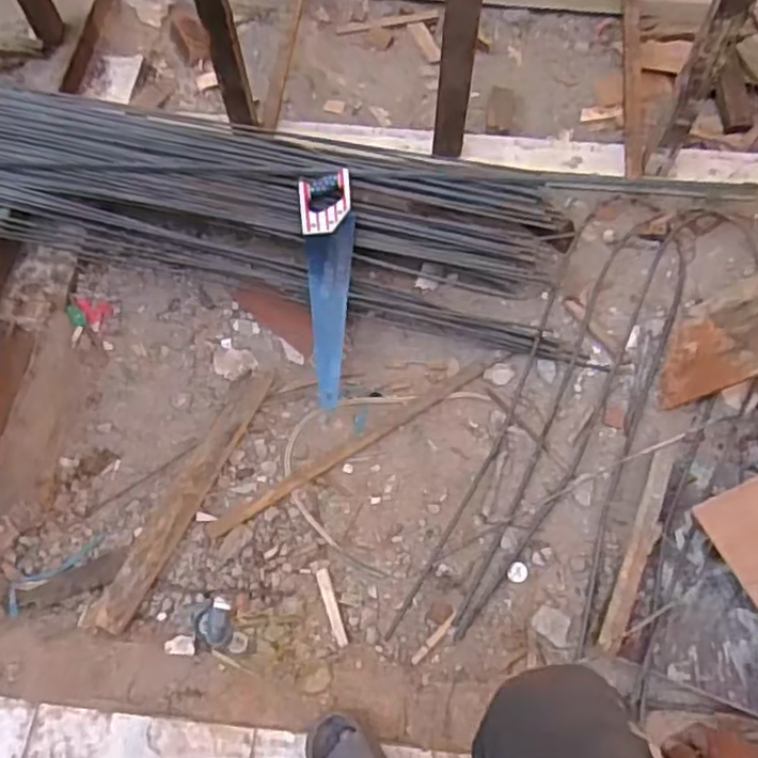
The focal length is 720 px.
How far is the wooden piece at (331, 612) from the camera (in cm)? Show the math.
Edge pixels: (320, 568), (343, 647)
True size ≈ 16.5 cm
Size in the image = √((343 − 320)² + (647 − 568)²) = 82 px
Distance from the camera = focal length × true size / size in the image = 720 × 16.5 / 82 = 144.9 cm
